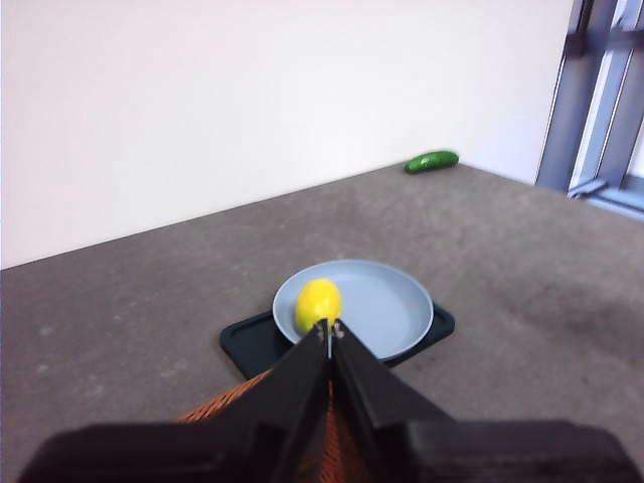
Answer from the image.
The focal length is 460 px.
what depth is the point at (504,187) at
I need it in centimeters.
101.0 centimeters
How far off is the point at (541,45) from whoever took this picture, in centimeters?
125.3 centimeters
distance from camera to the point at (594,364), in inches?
21.0 inches
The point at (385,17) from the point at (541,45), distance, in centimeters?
59.1 centimeters
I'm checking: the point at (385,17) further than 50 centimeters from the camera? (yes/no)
yes
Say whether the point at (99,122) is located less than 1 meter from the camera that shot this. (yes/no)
yes
